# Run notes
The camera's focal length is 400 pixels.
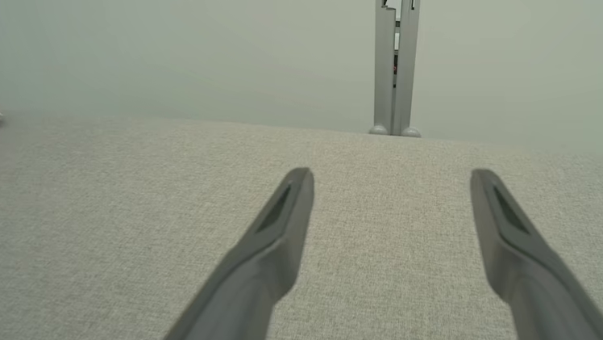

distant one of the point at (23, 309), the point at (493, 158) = The point at (493, 158).
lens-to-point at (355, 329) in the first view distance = 22.9 centimeters.
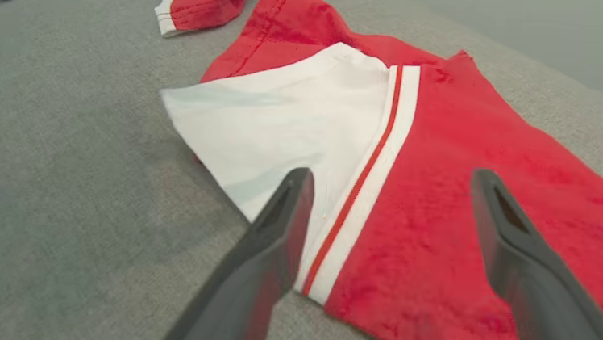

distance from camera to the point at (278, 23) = 30.3 centimeters.
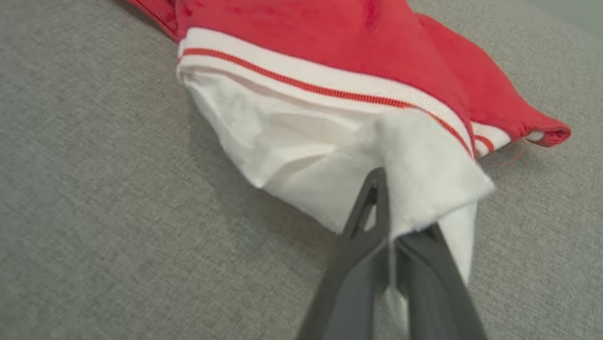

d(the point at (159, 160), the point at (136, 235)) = 3.1 centimeters.
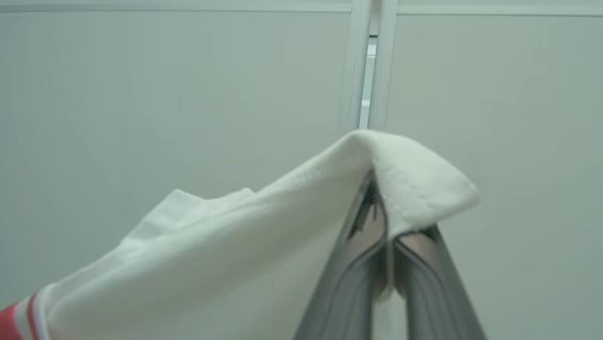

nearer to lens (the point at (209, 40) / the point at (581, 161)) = The point at (581, 161).
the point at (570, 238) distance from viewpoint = 38.5 centimeters.
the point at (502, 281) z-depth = 40.4 centimeters.
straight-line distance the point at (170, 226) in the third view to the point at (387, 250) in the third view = 10.4 centimeters.
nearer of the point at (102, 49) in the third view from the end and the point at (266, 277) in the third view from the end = The point at (266, 277) in the third view from the end.
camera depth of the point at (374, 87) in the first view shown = 71.5 centimeters.
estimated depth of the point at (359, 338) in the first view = 22.4 centimeters.
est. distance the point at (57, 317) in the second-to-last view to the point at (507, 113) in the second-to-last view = 18.7 centimeters.
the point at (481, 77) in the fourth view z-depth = 44.9 centimeters.
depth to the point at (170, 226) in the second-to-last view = 15.8 centimeters.
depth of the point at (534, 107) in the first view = 63.8 centimeters.
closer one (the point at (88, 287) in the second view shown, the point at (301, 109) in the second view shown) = The point at (88, 287) in the second view shown.
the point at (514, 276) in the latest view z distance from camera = 39.9 centimeters.
